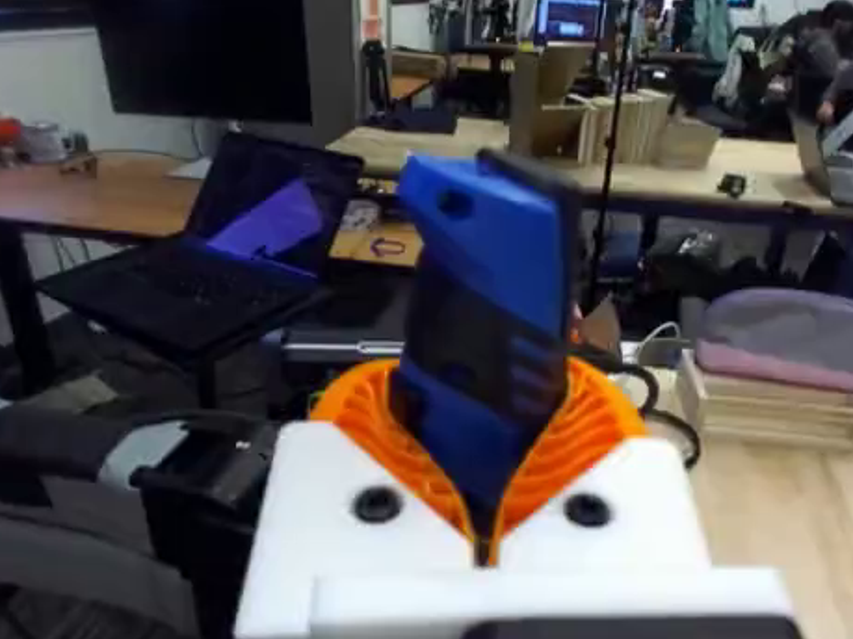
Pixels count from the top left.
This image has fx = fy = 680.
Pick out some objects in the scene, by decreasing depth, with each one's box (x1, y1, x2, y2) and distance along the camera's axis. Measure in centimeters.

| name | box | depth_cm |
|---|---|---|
| wooden box | [656, 119, 721, 169] | 243.6 |
| wooden box | [509, 43, 595, 163] | 230.6 |
| black laptop | [39, 134, 362, 357] | 104.0 |

